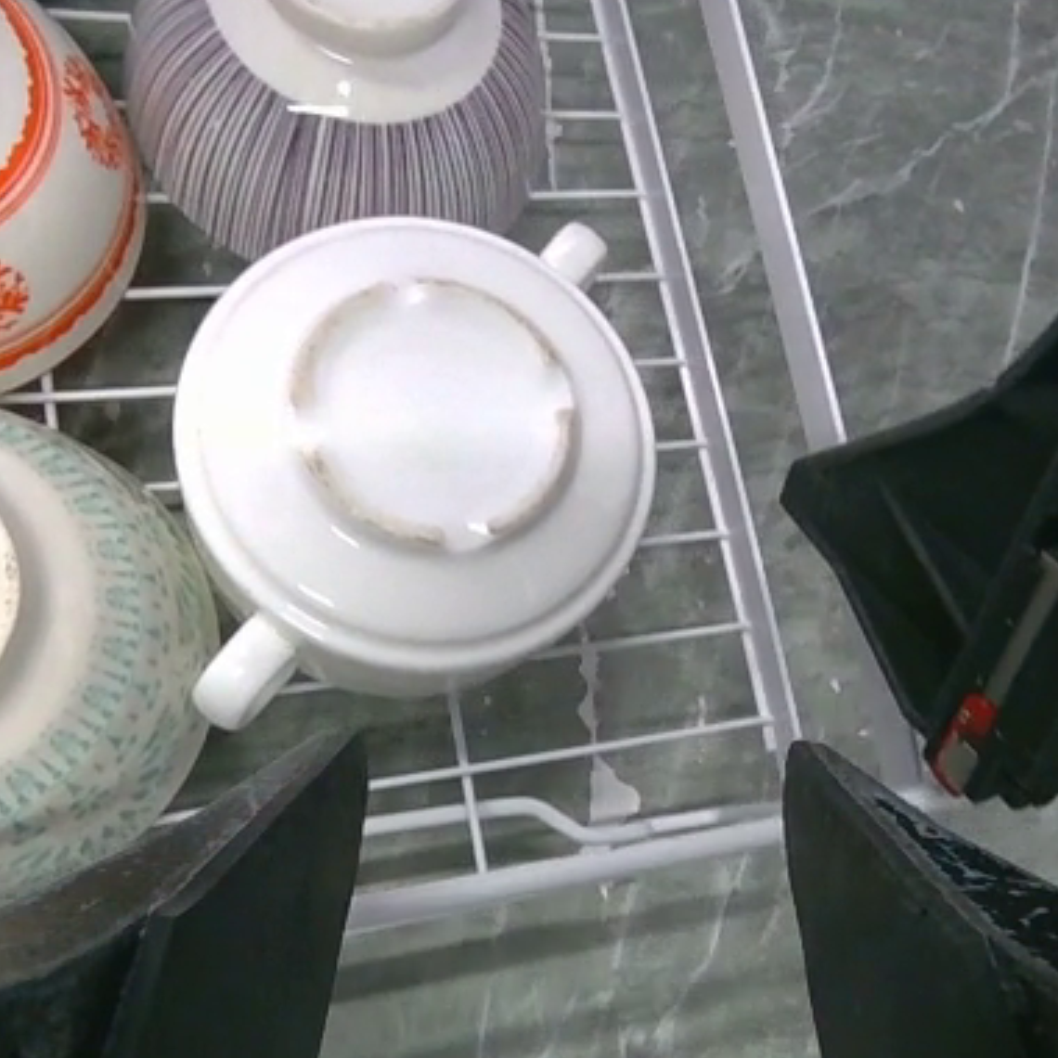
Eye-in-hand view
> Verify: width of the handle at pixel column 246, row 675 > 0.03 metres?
nope
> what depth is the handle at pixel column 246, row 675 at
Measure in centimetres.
22.6
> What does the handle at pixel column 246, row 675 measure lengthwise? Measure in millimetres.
22
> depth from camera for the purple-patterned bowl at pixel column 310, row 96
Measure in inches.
9.8
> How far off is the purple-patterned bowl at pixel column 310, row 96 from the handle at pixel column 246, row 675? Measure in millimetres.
135
